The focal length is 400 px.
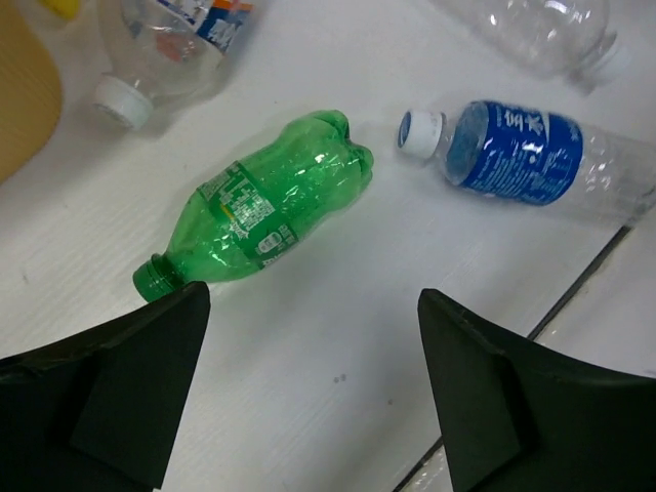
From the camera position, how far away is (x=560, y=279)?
1.040 feet

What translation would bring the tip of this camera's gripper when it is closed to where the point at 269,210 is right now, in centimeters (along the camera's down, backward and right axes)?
(-3.8, -7.4, -2.7)

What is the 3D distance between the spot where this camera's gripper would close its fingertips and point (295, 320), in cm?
13.1

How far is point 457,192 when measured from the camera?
30.7 centimetres

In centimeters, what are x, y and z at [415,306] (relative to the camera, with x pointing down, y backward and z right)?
(4.1, -29.2, 6.4)

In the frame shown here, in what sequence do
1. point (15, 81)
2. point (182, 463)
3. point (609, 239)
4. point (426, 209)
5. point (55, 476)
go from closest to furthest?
point (55, 476) < point (15, 81) < point (182, 463) < point (426, 209) < point (609, 239)

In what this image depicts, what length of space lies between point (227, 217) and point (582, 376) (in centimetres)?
18.6

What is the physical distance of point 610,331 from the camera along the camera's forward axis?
320mm

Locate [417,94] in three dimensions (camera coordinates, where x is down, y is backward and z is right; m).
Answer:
(-0.119, -0.309, 0.069)

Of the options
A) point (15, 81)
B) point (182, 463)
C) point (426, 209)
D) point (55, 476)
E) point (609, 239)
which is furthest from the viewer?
point (609, 239)

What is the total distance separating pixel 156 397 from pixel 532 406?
0.091 meters

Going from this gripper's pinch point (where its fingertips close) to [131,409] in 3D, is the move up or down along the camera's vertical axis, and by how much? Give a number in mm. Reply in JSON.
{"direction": "down", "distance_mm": 21}

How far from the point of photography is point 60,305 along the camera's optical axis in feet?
0.817

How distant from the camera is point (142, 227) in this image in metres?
0.263

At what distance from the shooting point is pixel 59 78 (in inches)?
10.20

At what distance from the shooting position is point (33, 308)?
0.246 meters

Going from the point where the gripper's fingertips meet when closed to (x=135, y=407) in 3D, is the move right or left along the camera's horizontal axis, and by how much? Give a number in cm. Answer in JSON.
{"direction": "left", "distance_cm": 4.0}

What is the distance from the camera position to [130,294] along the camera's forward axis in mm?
258

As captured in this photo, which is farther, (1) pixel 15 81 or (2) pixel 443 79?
(2) pixel 443 79

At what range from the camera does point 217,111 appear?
0.914 feet

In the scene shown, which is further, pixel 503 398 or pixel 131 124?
pixel 131 124

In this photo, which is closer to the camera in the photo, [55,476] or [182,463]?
[55,476]

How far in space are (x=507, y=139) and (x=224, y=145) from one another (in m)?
0.186

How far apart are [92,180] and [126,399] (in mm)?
213

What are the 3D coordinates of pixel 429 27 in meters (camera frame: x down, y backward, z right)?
(-0.177, -0.317, 0.081)

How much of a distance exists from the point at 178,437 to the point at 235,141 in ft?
0.652

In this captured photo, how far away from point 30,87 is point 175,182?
0.299 feet
